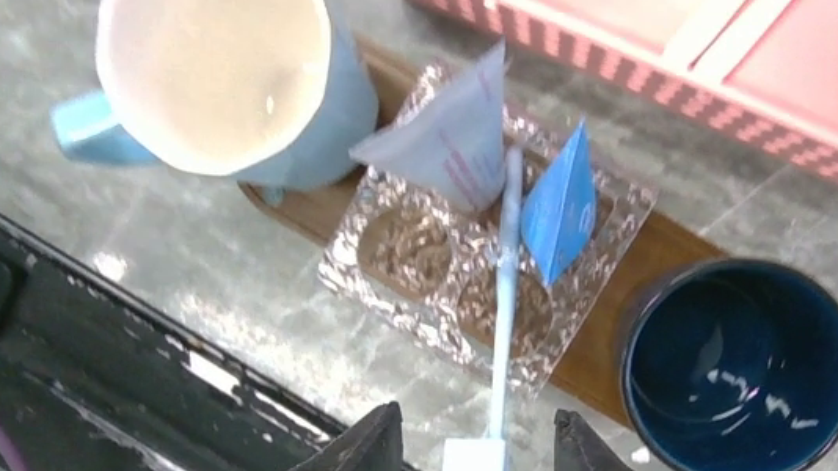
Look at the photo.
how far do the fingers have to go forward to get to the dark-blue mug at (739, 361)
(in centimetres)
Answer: roughly 12.6 centimetres
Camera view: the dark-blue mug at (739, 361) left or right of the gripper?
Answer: right
